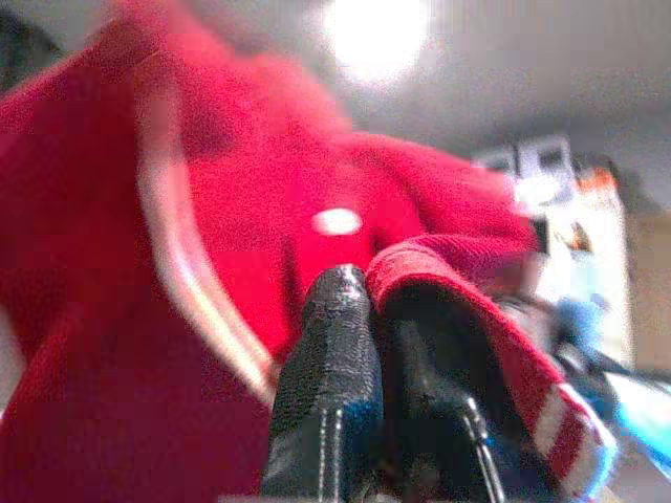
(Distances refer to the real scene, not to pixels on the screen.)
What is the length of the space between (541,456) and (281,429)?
1.39 inches

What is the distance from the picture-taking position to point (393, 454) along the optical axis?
6.3cm

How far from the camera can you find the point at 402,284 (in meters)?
0.07

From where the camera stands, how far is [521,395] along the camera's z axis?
0.06 meters

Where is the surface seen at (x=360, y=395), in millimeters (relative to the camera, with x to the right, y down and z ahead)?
(3, 19, 56)

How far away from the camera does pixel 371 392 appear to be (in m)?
0.06

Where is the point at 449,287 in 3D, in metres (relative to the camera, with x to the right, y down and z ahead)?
(0.018, 0.006, 0.069)

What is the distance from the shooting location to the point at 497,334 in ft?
0.21

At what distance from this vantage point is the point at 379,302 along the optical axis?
2.87 inches

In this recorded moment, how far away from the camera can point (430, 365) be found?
0.06m

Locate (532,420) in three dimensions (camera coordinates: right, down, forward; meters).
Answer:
(0.027, 0.024, 0.059)

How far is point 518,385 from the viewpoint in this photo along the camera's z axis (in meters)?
0.06

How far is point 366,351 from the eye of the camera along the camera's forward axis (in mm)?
61
